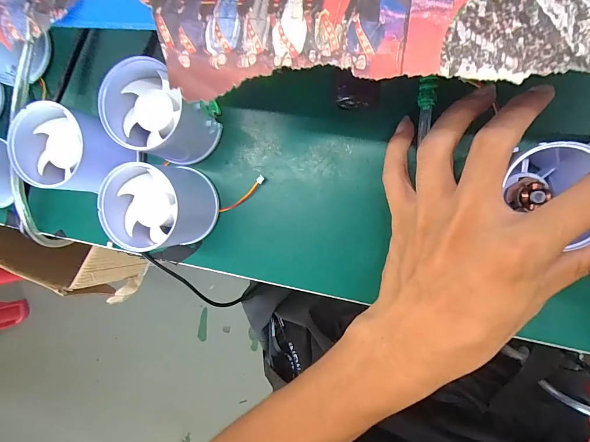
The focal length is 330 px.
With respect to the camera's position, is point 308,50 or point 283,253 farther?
point 283,253

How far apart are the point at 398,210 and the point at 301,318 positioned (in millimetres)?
196

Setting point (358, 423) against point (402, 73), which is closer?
point (402, 73)

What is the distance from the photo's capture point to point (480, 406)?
0.31 meters

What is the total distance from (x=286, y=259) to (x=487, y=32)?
168mm

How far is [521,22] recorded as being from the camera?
0.11m

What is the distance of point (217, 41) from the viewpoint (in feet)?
0.41

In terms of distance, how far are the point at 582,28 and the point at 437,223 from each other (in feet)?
0.30

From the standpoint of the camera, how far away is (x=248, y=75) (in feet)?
0.41

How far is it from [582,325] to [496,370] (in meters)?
0.13

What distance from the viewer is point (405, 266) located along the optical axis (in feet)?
0.60

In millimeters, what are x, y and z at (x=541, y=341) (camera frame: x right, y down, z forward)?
(154, 75, 205)

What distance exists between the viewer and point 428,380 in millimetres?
178

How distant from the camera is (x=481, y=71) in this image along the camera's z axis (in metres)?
0.11

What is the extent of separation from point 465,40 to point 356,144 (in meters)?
0.11

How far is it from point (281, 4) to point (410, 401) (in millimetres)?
205

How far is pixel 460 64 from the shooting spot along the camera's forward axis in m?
0.11

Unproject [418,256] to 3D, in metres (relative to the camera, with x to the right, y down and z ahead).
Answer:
(0.066, 0.019, 0.175)

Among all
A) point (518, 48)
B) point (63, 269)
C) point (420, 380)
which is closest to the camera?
point (518, 48)

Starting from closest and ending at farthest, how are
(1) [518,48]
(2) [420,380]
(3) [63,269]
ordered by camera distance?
(1) [518,48] < (2) [420,380] < (3) [63,269]

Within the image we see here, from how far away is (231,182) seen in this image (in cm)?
23.5

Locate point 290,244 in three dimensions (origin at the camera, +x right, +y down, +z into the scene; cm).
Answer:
(-0.3, 1.7, 23.0)

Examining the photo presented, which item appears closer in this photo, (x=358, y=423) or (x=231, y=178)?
(x=358, y=423)
